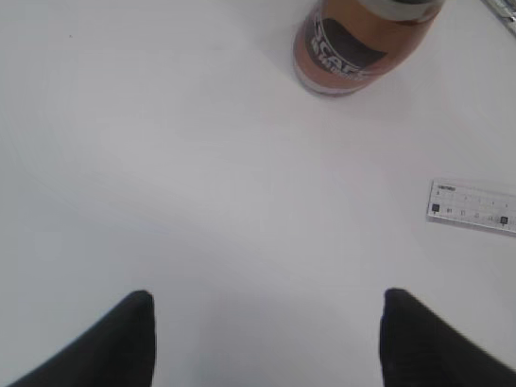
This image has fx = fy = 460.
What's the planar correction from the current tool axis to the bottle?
right: 4.3cm, up: 6.7cm

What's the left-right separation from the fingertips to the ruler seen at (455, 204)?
right: 13.4cm

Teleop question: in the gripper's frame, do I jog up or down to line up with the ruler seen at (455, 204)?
down

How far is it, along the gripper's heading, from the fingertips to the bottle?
13.5cm

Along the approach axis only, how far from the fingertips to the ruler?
20.6cm

